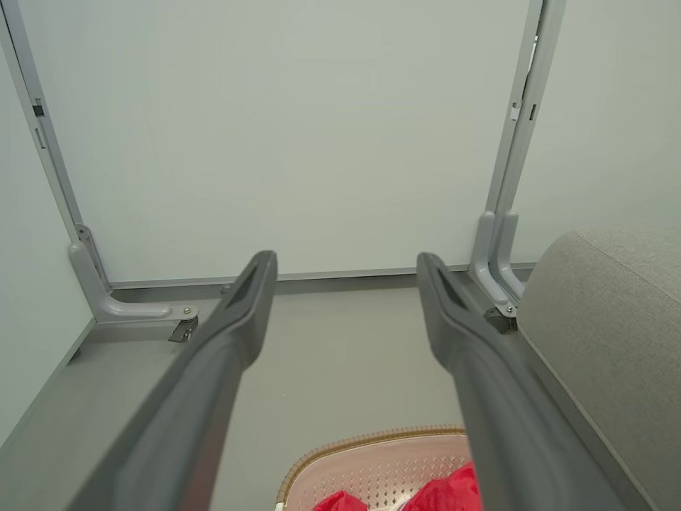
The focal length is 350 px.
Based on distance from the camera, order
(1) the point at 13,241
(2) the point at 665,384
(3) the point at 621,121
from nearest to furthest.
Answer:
(2) the point at 665,384 → (1) the point at 13,241 → (3) the point at 621,121

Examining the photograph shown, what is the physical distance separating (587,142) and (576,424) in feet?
2.116

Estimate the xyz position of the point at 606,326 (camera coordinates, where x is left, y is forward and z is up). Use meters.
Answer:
(-0.371, 0.480, -0.099)

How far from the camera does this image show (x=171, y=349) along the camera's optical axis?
76.7 centimetres

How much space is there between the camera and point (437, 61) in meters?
0.685

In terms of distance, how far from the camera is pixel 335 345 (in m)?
0.790

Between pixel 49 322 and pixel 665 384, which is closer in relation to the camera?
pixel 665 384

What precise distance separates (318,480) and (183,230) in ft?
1.947

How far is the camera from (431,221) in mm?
869

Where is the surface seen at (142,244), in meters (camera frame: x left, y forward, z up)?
(0.459, 0.792, 0.026)

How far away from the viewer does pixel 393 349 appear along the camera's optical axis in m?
0.782

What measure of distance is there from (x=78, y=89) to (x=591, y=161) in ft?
3.733

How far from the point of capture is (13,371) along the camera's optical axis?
0.498m

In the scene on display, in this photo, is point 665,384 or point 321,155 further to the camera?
point 321,155

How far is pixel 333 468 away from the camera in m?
0.446

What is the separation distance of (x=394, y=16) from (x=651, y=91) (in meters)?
0.642

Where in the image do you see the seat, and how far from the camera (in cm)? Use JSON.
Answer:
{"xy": [670, 341], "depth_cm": 40.1}

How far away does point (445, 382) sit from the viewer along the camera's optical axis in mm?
705
